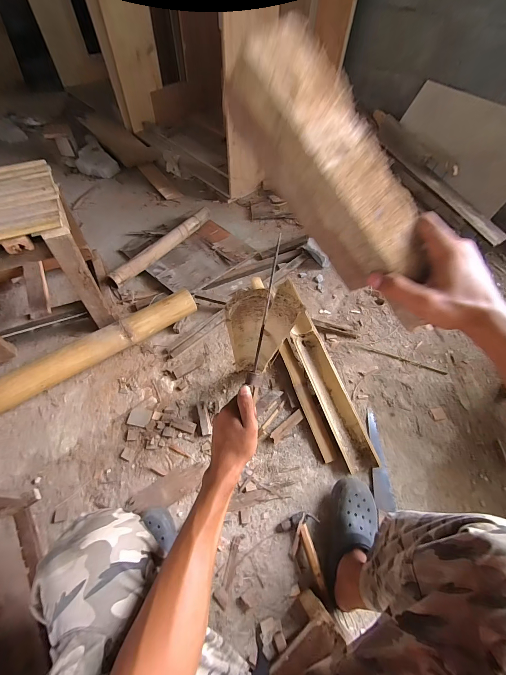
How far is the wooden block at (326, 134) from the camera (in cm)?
28.4
